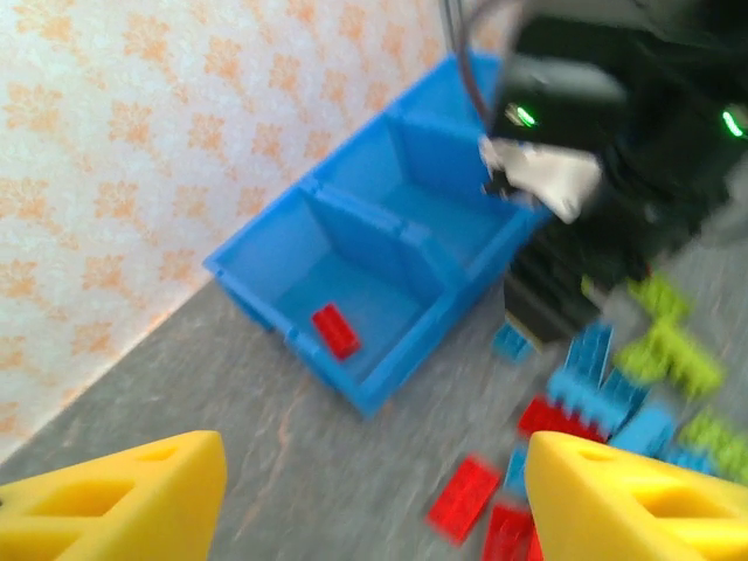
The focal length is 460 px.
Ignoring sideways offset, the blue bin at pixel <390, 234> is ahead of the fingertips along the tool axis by 35.9 cm.
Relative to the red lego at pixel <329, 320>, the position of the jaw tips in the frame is lower.
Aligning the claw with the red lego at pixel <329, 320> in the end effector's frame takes 5.1 cm left and 19.4 cm down.
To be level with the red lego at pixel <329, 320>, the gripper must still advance 37.9 cm.
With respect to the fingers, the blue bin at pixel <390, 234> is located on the right.
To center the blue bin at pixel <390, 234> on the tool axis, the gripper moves 1.6 cm right and 8.3 cm down.
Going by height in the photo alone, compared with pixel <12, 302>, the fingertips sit lower.
